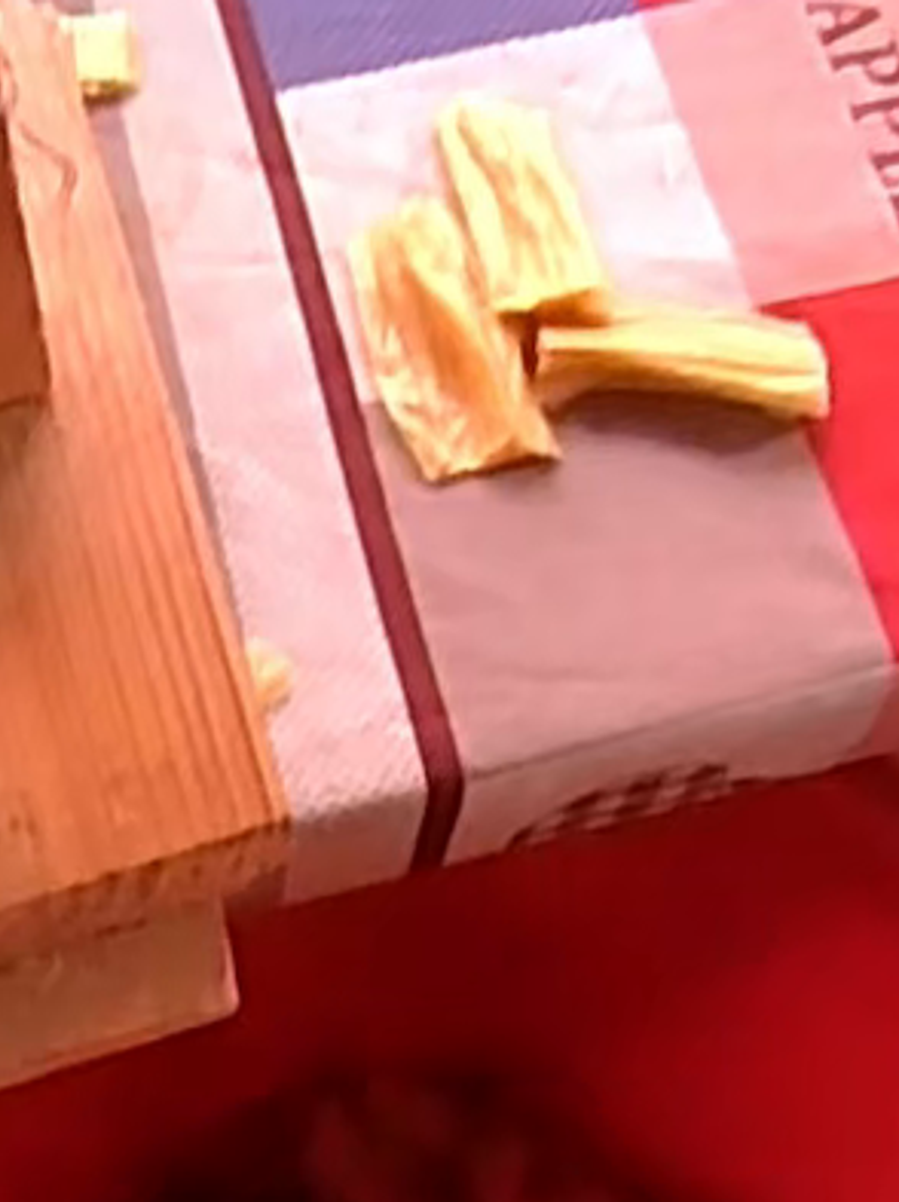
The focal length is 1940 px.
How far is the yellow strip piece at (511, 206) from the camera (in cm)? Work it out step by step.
Endpoints: (477, 97), (556, 311)
Real span ≈ 4.2 cm
Apparent span = √((556 − 477)² + (311 − 97)²) = 228 px
Depth = focal length × real span ÷ apparent span = 1940 × 4.2 ÷ 228 = 35.7 cm
